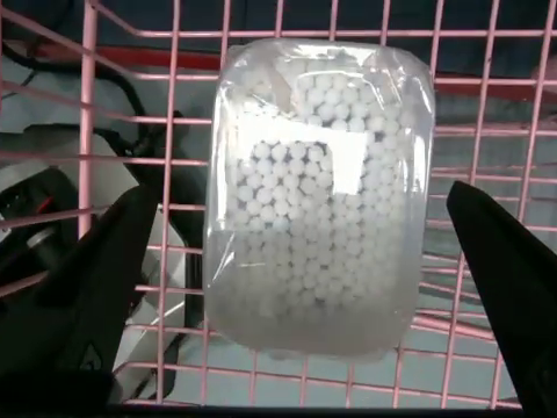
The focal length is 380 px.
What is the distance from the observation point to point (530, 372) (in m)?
0.085

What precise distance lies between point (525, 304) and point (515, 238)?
1.8 cm

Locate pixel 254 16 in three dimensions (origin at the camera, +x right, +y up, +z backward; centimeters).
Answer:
(-4.3, 34.4, -67.9)

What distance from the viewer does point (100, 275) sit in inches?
3.46

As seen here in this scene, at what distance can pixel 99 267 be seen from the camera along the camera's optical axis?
88 millimetres

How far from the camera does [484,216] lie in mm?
109

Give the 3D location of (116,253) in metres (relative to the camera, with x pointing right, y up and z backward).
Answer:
(-0.042, -0.012, -0.098)

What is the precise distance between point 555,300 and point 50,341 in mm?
101

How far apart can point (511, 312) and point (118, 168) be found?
0.611 m

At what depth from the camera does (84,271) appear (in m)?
0.085

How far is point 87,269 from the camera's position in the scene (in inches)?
3.37

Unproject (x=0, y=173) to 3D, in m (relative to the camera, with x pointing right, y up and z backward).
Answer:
(-0.489, 0.062, -0.656)

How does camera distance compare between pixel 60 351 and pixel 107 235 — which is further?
pixel 107 235

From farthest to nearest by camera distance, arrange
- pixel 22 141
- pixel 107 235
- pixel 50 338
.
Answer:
pixel 22 141 > pixel 107 235 > pixel 50 338

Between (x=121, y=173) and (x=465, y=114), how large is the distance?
2.026ft

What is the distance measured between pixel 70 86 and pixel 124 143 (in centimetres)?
34.3

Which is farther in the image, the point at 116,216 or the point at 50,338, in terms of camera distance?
the point at 116,216

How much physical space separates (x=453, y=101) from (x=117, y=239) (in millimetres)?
731

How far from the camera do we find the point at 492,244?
10.4 centimetres

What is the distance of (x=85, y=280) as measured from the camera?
0.275ft

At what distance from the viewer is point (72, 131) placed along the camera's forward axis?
62.7 cm

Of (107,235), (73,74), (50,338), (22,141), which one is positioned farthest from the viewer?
(73,74)
